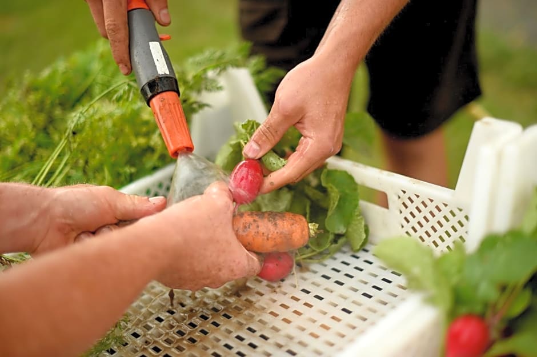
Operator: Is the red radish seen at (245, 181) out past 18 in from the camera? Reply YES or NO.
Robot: YES
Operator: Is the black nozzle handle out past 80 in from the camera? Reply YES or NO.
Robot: NO
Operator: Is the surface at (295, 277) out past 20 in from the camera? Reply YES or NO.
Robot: YES
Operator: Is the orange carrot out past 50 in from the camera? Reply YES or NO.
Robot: NO
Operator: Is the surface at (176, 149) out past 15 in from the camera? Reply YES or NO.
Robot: YES
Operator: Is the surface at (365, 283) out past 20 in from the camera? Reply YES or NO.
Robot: YES
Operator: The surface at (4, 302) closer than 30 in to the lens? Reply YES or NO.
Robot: YES
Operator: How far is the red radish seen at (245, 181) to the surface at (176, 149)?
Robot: 3.0 in
